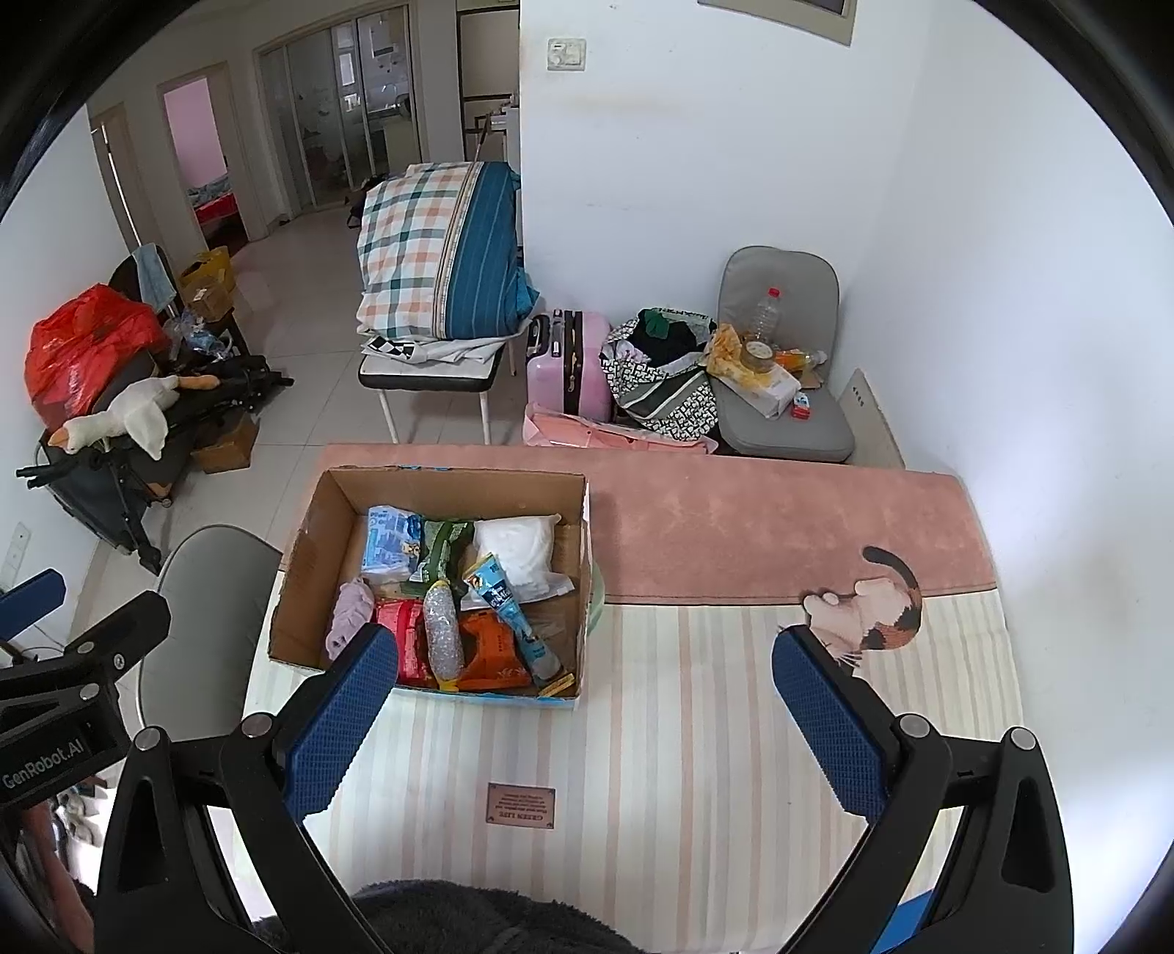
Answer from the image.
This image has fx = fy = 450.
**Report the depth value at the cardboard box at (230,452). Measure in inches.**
58

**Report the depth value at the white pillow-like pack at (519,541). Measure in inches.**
21

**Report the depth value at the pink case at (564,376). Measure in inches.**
46

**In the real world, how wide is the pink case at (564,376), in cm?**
20

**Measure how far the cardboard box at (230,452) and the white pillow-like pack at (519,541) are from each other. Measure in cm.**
171

